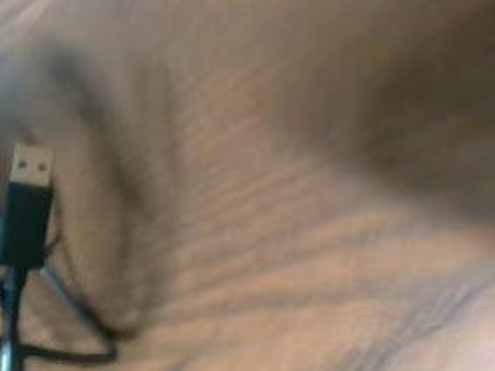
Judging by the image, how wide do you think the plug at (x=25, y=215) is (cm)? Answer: 1.4 cm
